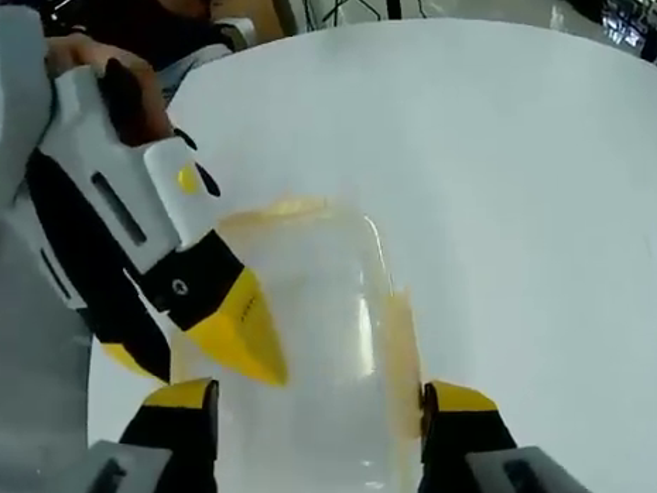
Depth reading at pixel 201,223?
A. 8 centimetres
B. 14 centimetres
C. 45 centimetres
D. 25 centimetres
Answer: A
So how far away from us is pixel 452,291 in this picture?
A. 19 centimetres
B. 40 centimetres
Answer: A
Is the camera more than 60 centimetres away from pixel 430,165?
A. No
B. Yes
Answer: A
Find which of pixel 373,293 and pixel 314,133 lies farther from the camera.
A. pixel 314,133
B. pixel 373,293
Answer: A
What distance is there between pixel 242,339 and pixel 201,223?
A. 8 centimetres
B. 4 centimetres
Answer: B
